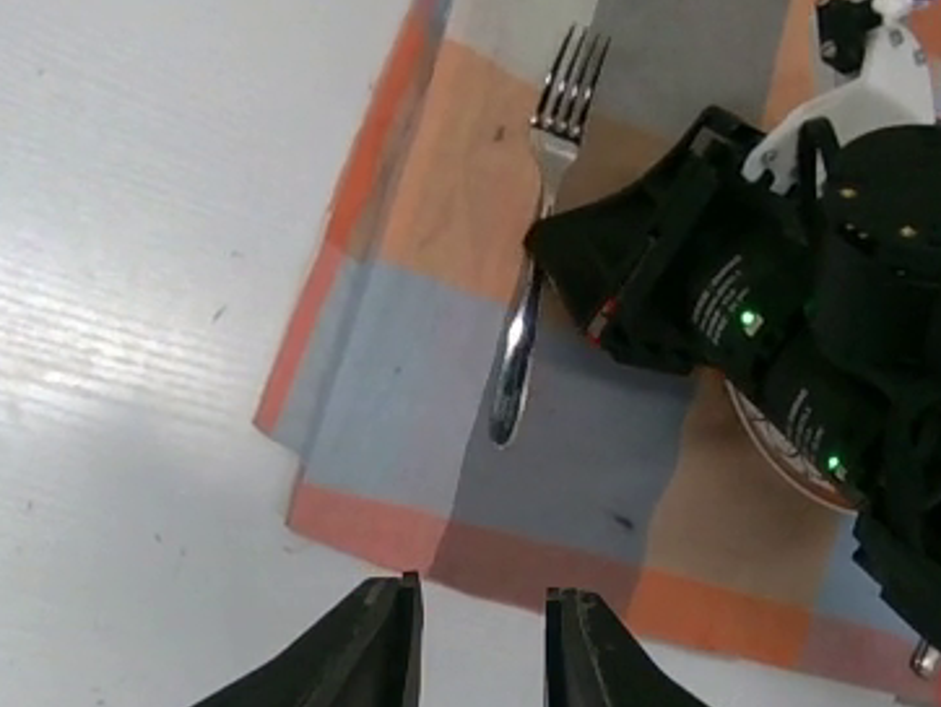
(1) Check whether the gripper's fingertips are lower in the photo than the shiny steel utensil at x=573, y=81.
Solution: yes
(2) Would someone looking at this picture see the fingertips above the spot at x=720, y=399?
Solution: no
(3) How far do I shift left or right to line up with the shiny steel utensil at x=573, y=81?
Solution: right: 2.9 cm
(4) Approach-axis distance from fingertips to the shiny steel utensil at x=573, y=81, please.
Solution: 36.5 cm
